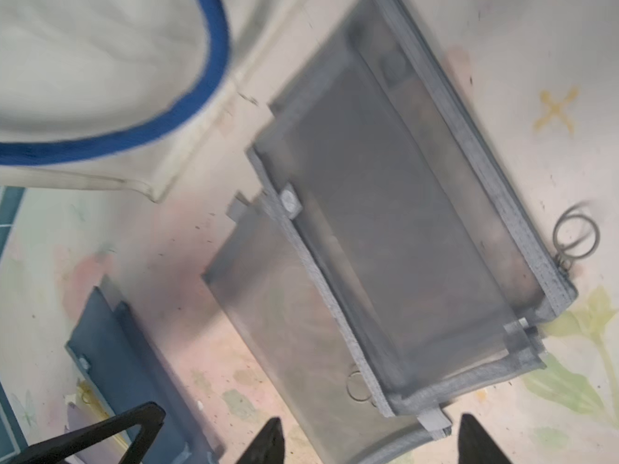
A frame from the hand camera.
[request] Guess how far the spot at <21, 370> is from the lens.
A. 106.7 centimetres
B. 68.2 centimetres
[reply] B.
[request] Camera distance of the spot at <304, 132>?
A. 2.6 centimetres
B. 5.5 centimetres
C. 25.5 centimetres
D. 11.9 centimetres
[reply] C.
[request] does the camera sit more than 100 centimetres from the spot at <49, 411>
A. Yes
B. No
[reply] B.
